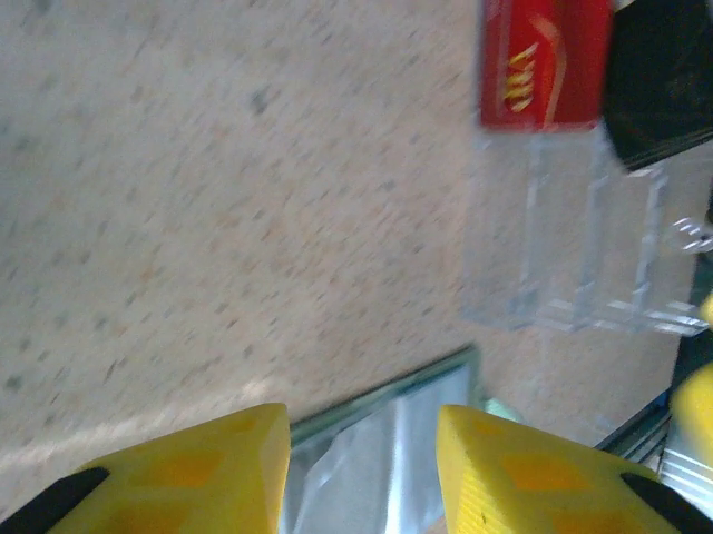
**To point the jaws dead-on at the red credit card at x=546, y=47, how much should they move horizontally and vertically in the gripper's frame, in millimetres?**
87 mm right, 73 mm up

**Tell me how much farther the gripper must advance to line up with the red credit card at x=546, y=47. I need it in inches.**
about 6.6 in

